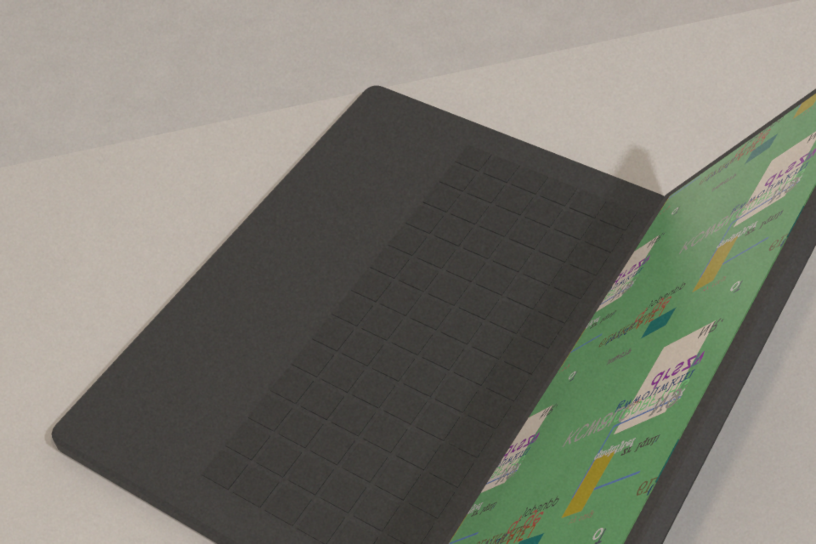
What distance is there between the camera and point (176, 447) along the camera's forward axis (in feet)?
1.907

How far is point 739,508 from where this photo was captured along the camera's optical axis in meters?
0.563

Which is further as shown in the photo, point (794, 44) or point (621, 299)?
point (794, 44)

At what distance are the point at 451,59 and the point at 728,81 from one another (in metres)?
1.225

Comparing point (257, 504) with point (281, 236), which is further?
point (281, 236)

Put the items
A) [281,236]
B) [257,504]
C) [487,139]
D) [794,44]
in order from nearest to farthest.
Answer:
[257,504] < [281,236] < [487,139] < [794,44]

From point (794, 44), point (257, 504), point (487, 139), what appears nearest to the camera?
point (257, 504)

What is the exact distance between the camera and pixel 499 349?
611mm

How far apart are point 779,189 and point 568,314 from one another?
6.07 inches

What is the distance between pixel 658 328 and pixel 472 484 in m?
0.124

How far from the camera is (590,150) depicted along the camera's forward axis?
721mm

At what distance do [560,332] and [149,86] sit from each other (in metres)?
1.454

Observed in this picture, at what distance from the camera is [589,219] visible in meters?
0.667

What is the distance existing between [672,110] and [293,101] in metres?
1.224

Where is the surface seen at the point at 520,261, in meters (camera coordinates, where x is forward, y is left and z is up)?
(0.649, -0.063, 0.006)

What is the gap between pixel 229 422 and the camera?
590 millimetres

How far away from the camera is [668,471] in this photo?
1.261ft

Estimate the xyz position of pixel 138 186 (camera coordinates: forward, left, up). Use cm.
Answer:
(71.5, 16.4, 5.2)

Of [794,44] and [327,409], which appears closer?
[327,409]

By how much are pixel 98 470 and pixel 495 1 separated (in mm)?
1606

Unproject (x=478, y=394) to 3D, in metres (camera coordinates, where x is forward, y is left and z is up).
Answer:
(0.595, -0.036, -0.062)

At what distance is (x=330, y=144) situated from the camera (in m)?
0.716

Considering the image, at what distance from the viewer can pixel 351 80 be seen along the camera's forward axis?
1.929 m
